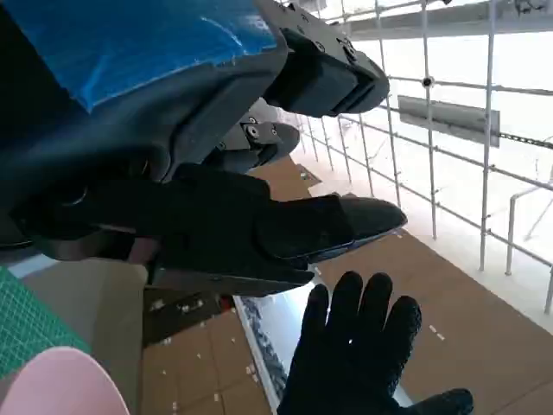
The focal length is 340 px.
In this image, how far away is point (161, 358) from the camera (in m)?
2.620

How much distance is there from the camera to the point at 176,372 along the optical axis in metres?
2.487

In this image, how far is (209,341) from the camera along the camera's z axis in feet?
8.778

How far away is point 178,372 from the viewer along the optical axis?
2.483 meters

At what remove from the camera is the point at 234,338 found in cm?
267.2
